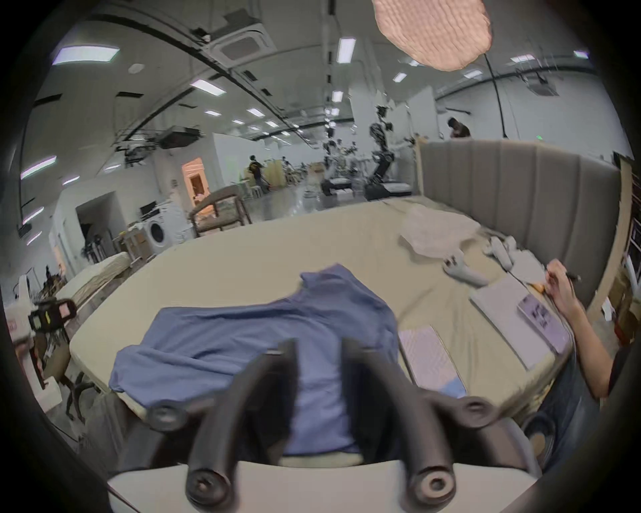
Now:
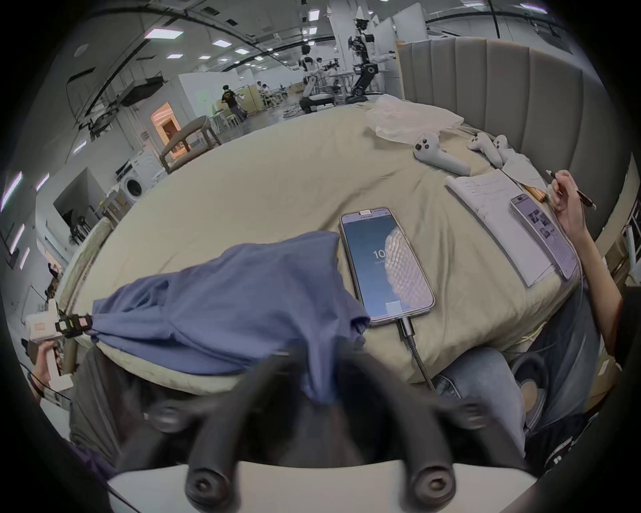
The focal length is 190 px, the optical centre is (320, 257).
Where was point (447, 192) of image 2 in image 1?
[471, 305]
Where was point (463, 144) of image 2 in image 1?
[479, 248]
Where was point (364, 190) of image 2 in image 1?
[410, 308]
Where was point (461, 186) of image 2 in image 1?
[481, 299]
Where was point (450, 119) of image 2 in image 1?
[470, 228]
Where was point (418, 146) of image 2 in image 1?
[447, 262]
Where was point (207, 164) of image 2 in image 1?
[246, 244]
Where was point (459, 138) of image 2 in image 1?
[477, 243]
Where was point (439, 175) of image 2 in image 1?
[464, 288]
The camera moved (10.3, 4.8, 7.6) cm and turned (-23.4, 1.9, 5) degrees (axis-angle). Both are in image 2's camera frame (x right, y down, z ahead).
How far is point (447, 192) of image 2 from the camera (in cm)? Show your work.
Same point in image 1: (471, 305)
Lens distortion: too large to triangulate
Depth by eye ≈ 25.2 cm
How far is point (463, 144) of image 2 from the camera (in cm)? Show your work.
Same point in image 1: (479, 248)
Lens distortion: too large to triangulate
Depth by eye ≈ 35.4 cm
